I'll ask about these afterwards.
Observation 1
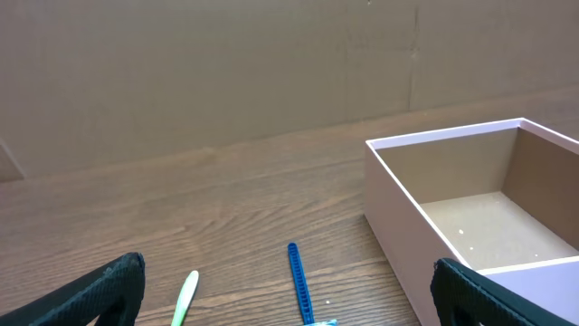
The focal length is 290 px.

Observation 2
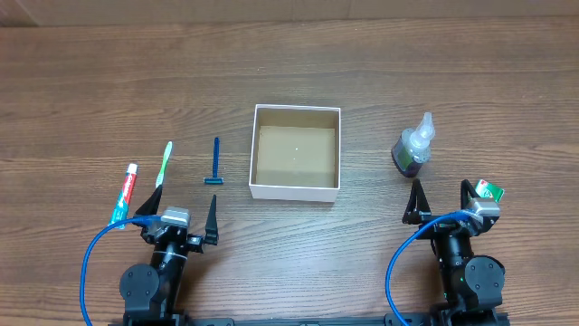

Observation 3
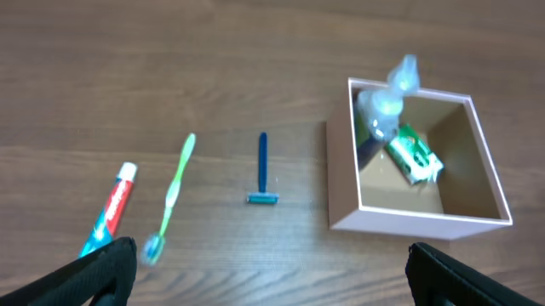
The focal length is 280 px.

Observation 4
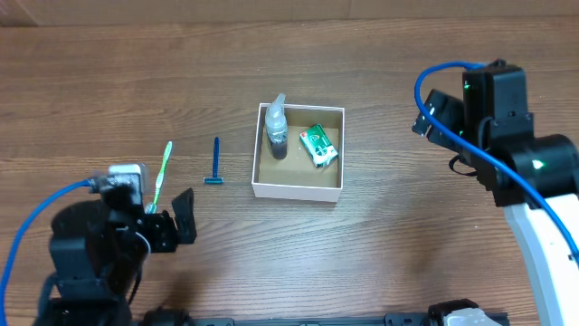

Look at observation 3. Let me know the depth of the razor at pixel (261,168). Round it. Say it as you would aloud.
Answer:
forty-one centimetres
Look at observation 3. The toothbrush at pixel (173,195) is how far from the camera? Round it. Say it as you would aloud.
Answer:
thirty-seven centimetres
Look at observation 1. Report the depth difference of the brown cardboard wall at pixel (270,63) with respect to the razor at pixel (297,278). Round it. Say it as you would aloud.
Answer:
twenty-six centimetres
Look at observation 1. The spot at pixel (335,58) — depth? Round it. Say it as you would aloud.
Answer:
fifty-seven centimetres
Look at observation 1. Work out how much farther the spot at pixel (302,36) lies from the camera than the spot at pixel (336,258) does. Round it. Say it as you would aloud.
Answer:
twenty-two centimetres
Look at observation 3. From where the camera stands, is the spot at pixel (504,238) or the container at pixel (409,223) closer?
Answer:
the container at pixel (409,223)
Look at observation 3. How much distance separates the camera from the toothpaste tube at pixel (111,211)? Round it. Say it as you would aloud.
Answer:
thirty-four centimetres
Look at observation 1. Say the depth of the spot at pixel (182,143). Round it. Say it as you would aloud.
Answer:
fifty-nine centimetres
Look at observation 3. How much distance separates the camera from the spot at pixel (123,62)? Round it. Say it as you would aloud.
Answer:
forty-seven centimetres
